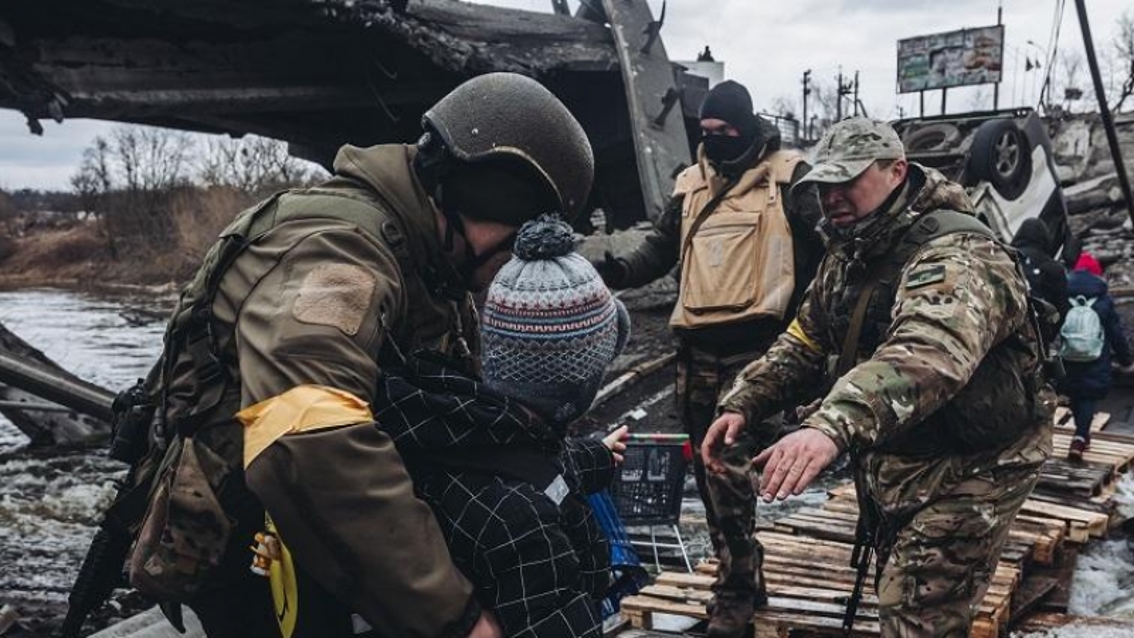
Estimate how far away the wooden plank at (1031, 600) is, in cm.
469.1
